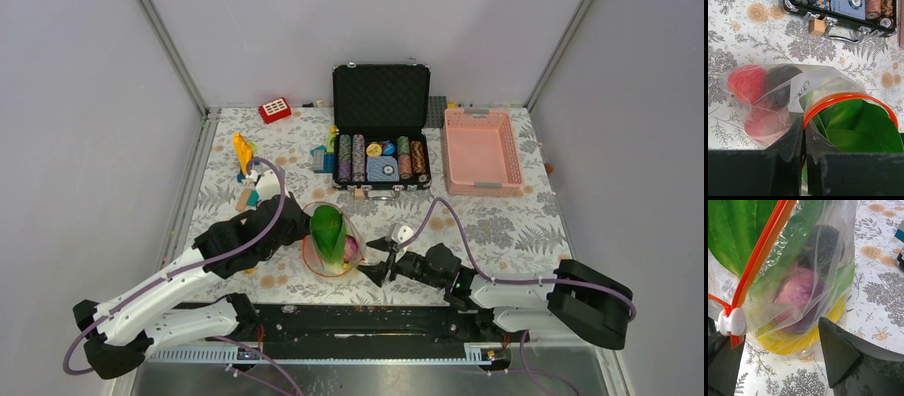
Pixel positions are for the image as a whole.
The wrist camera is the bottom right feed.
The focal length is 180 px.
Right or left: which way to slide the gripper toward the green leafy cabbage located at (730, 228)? left
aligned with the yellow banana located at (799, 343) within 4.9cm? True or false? False.
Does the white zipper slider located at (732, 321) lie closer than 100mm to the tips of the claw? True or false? True.
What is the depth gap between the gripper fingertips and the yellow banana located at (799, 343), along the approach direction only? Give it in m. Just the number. 0.010
